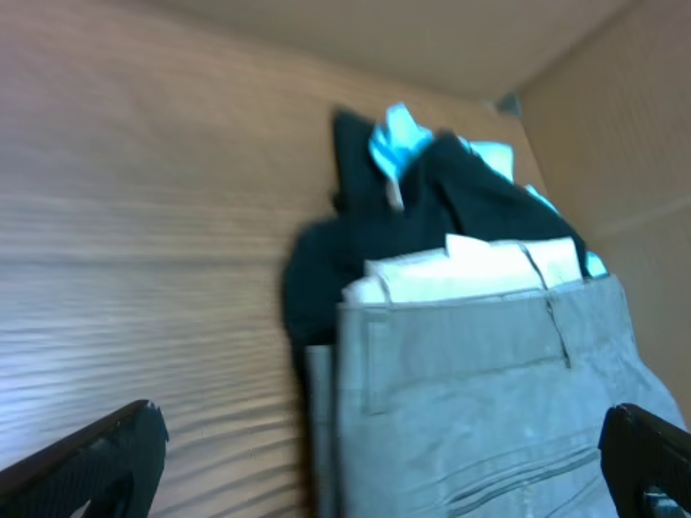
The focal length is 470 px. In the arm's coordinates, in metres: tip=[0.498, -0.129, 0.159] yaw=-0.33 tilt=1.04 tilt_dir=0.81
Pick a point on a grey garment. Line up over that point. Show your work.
Grey garment: at (477, 387)
Spot straight below the gripper: (178, 463)
Offset right in the picture ≈ 0.131 m
Offset up in the picture ≈ 0.040 m
Picture right, in the arm's axes = (cos(yaw), sin(yaw)) = (cos(-0.33), sin(-0.33)) = (0.946, -0.324)
Picture up, in the arm's axes = (-sin(yaw), cos(yaw)) = (0.324, 0.946)
Move = offset right * picture right + offset up * picture up = 0.131 * (0.946, -0.324) + 0.040 * (0.324, 0.946) = (0.137, -0.005) m
Target = tip + move = (0.498, -0.129) + (0.137, -0.005) = (0.635, -0.134) m
Distance to move = sqrt(0.137^2 + (-0.005)^2) = 0.137 m
Lined up before moving (within 0.02 m)? 0.137 >= 0.02, so no
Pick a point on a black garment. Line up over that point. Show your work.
Black garment: at (461, 200)
Spot straight below the gripper: (178, 463)
Offset right in the picture ≈ 0.154 m
Offset up in the picture ≈ 0.181 m
Picture right, in the arm's axes = (cos(yaw), sin(yaw)) = (cos(-0.33), sin(-0.33)) = (0.946, -0.324)
Picture up, in the arm's axes = (-sin(yaw), cos(yaw)) = (0.324, 0.946)
Move = offset right * picture right + offset up * picture up = 0.154 * (0.946, -0.324) + 0.181 * (0.324, 0.946) = (0.204, 0.121) m
Target = tip + move = (0.498, -0.129) + (0.204, 0.121) = (0.702, -0.008) m
Distance to move = sqrt(0.204^2 + 0.121^2) = 0.237 m
Lined up before moving (within 0.02 m)? 0.237 >= 0.02, so no
